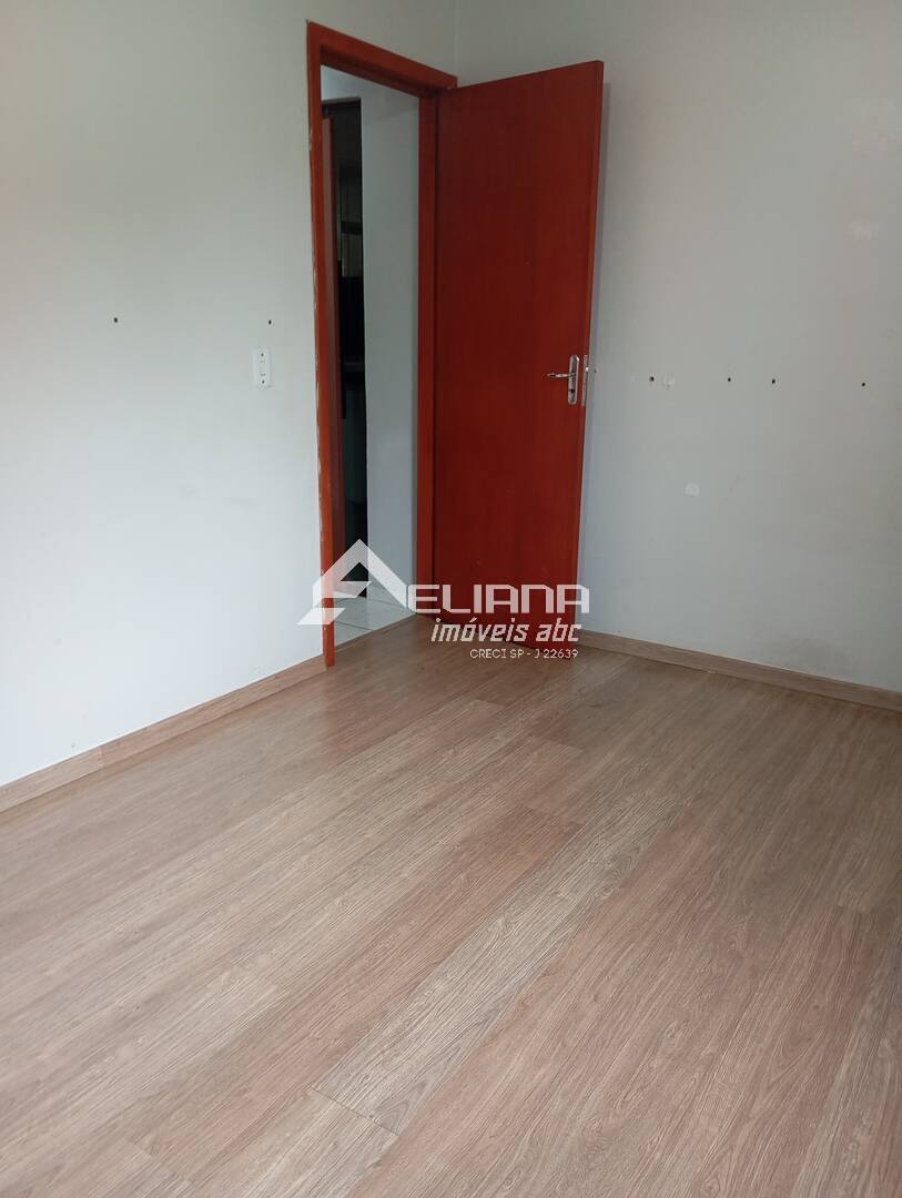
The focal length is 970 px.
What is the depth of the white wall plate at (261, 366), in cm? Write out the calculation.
Edges: (260, 348), (262, 388)
Actual span ≈ 12.7 cm
Apparent span = √((262 - 260)² + (388 - 348)²) = 40 px
Depth = focal length × actual span / apparent span = 970 × 12.7 / 40 = 308.0 cm
